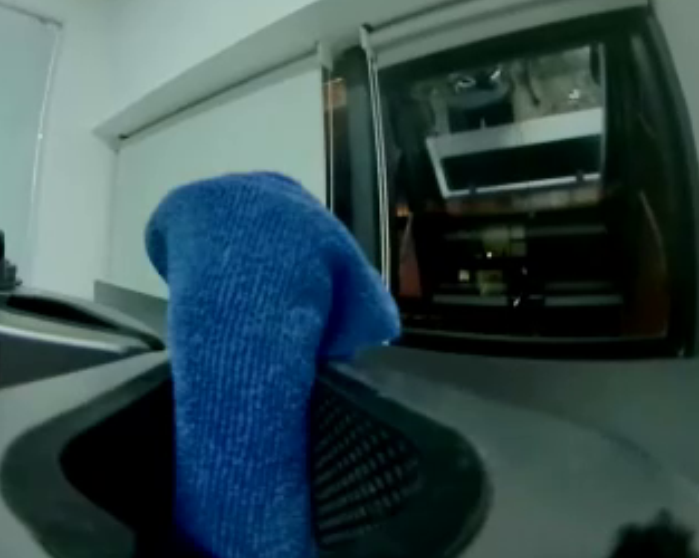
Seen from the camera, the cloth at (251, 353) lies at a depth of 3.1 in.
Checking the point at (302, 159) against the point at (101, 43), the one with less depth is the point at (302, 159).
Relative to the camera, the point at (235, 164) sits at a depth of 37.6 in.
